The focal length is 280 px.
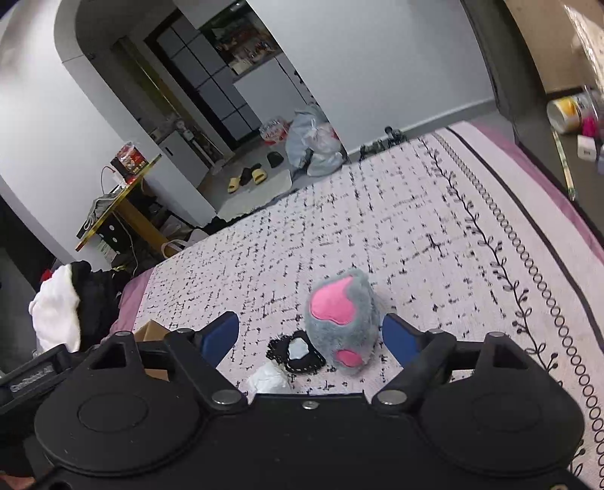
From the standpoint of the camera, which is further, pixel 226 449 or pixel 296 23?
pixel 296 23

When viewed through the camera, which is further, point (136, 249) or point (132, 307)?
point (136, 249)

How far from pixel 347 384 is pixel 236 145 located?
3.337 m

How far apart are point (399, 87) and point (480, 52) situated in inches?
19.25

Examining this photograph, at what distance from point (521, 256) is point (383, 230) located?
187 mm

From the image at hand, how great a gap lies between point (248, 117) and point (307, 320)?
316.4 cm

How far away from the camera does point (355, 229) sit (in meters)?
0.404

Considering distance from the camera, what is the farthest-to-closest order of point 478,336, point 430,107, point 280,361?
point 430,107, point 280,361, point 478,336

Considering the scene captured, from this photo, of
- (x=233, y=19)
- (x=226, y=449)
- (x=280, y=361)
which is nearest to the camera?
(x=226, y=449)

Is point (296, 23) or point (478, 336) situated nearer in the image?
point (478, 336)

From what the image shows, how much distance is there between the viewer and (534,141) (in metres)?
0.342

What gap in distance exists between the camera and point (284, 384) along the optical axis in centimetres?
26.4

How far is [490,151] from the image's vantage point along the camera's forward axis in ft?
1.084

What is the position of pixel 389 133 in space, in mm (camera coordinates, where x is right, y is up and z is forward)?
(399, 587, 1307)

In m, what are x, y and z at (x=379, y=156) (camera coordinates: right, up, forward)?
(0.129, 0.171, 0.493)

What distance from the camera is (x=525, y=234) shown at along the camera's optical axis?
0.769 feet

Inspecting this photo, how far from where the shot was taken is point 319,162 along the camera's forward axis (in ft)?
4.950

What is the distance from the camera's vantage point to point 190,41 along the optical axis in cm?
222.5

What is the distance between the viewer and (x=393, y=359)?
24.4 centimetres

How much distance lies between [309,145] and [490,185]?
129.6 centimetres

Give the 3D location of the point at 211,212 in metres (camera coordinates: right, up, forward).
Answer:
(-0.729, 0.267, 1.986)

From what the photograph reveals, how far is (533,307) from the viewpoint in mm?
188

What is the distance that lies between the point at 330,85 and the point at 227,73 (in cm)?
201.5
